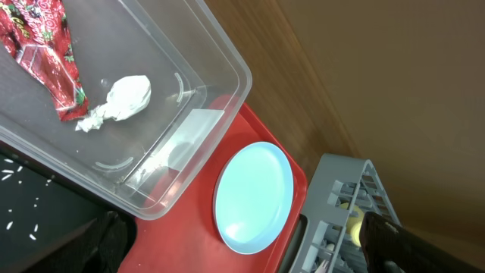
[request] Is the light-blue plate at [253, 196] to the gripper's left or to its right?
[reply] right
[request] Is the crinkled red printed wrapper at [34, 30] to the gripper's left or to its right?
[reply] left
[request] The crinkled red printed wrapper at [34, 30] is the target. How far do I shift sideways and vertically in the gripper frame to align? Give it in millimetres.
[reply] left 182 and up 62
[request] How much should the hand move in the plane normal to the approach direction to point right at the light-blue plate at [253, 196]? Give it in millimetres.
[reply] right 19 and down 207
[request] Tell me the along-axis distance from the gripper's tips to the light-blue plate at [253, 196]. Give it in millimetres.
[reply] 267
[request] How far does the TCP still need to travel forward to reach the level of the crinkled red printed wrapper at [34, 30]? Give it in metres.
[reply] 0.162
